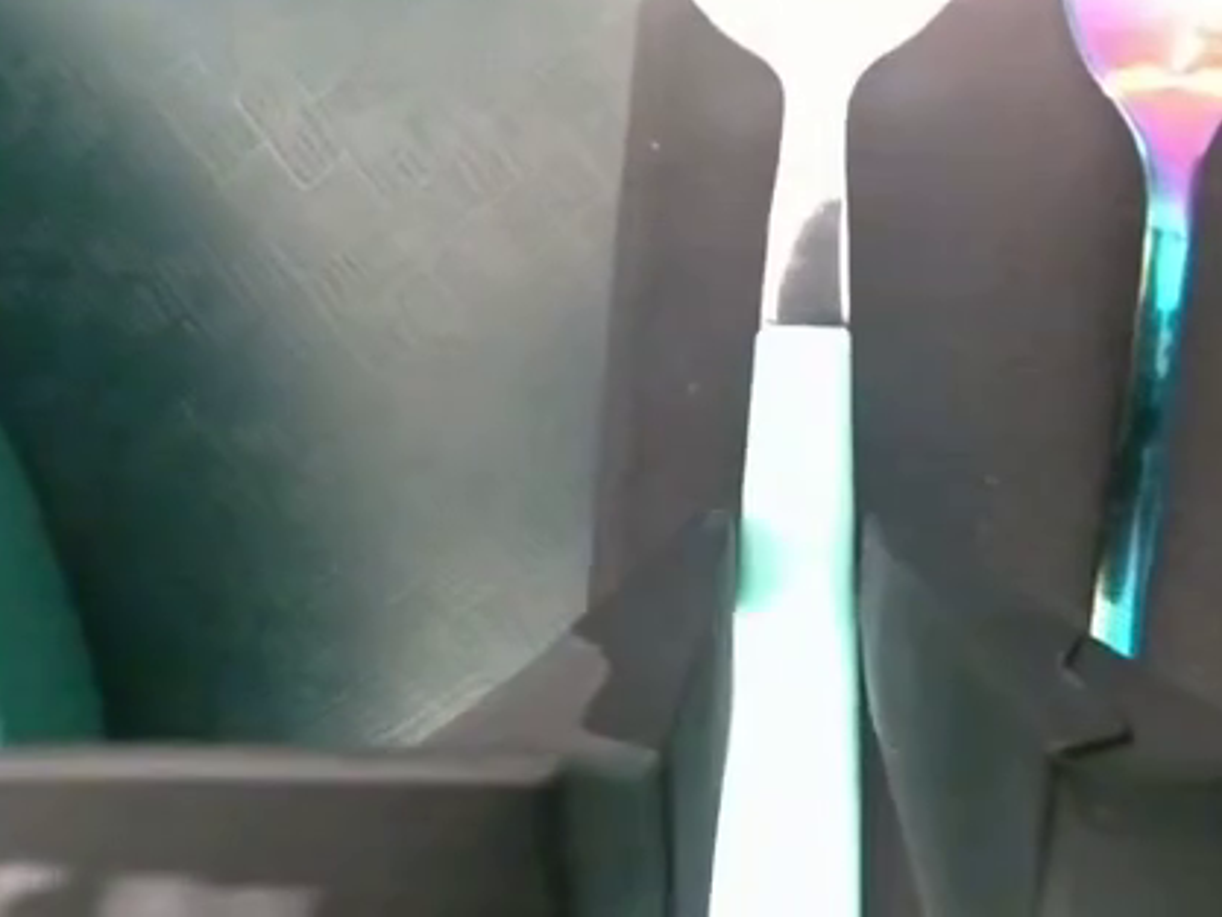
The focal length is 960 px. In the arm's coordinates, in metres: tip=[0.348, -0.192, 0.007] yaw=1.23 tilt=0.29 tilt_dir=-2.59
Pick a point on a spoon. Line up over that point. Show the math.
Spoon: at (798, 303)
Where the gripper would land: (804, 550)
Error right in the image ≈ -0.001 m
Error up in the image ≈ 0.028 m
Image right, in the arm's axes = (cos(yaw), sin(yaw)) = (cos(1.23), sin(1.23)) = (0.334, 0.942)
Image up, in the arm's axes = (-sin(yaw), cos(yaw)) = (-0.942, 0.334)
Move = error right × image right + error up × image up = -0.001 × (0.334, 0.942) + 0.028 × (-0.942, 0.334) = (-0.027, 0.008) m
Goal = tip + move = (0.348, -0.192) + (-0.027, 0.008) = (0.321, -0.184) m
Length of the move = √((-0.027)² + 0.008²) = 0.028 m
Lined up before the move (within 0.02 m)? 0.028 ≥ 0.02, so no
